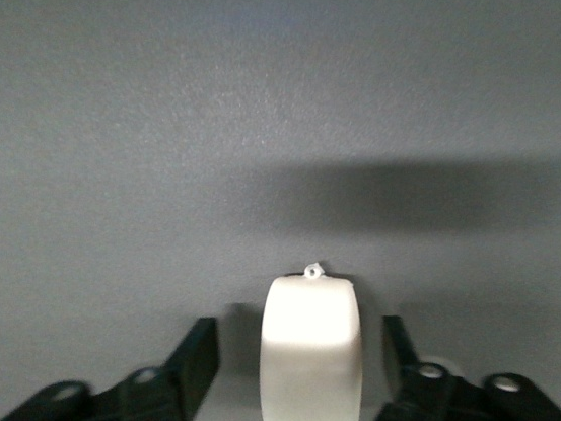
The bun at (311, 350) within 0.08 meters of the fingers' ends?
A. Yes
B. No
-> A.
